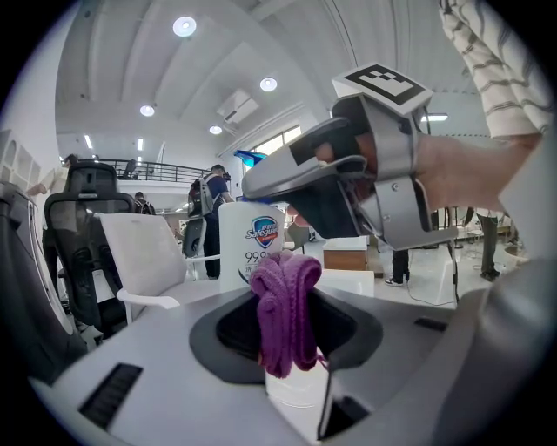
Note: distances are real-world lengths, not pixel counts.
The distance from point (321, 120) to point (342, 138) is 2.5 m.
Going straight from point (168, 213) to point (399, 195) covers 6.7 m.
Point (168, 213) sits 4.7 m from the camera.
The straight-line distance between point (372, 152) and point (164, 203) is 6.8 m.
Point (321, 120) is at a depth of 1.8 m.
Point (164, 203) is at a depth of 4.5 m.
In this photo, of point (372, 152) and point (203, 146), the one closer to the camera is point (372, 152).
